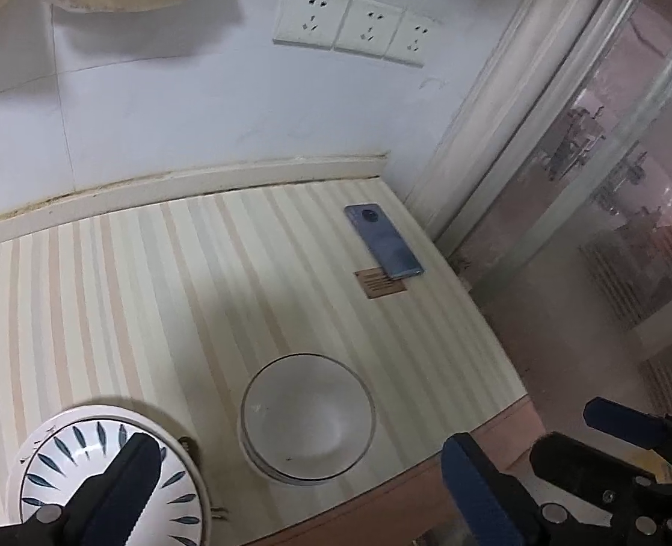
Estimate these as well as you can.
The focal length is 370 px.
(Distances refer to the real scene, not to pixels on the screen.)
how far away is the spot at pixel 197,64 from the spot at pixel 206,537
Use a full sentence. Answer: The spot at pixel 206,537 and the spot at pixel 197,64 sit about 508 mm from each other.
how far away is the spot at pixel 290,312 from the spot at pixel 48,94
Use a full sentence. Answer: The spot at pixel 48,94 and the spot at pixel 290,312 sit about 413 mm from each other.
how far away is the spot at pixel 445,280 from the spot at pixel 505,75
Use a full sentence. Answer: The spot at pixel 505,75 and the spot at pixel 445,280 sit about 359 mm from each other.
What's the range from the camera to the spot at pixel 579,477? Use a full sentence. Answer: The camera is separated from the spot at pixel 579,477 by 96 mm.
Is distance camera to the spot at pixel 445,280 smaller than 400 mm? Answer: No.
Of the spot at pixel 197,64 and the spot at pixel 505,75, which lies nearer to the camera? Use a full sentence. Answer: Between the spot at pixel 197,64 and the spot at pixel 505,75, the one more in the foreground is the spot at pixel 197,64.
